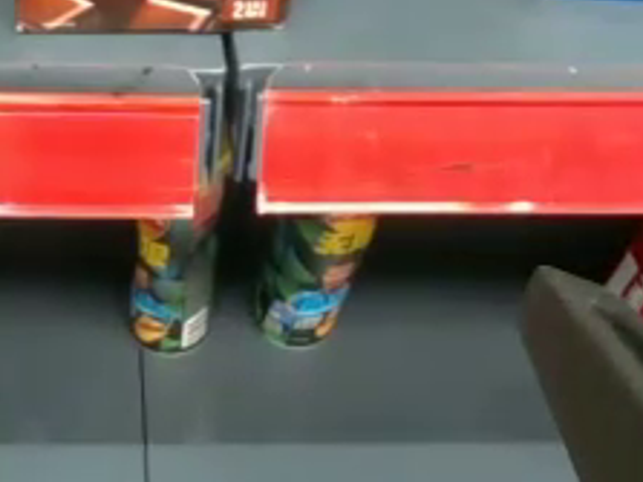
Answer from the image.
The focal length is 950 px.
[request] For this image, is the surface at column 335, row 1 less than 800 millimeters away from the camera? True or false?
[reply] True.
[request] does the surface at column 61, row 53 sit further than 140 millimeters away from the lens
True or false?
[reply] True.
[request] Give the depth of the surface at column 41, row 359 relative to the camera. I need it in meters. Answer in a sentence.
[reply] The distance from the camera to the surface at column 41, row 359 is 0.65 meters.
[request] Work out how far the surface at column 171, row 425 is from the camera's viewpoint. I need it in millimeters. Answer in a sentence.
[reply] The distance from the camera to the surface at column 171, row 425 is 640 millimeters.
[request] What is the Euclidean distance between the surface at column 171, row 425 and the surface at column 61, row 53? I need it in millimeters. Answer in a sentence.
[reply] Measured in 3D, the distance from the surface at column 171, row 425 to the surface at column 61, row 53 is 388 millimeters.
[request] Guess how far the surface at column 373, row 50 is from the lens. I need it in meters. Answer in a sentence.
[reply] The surface at column 373, row 50 lies at roughly 0.32 meters from the camera.
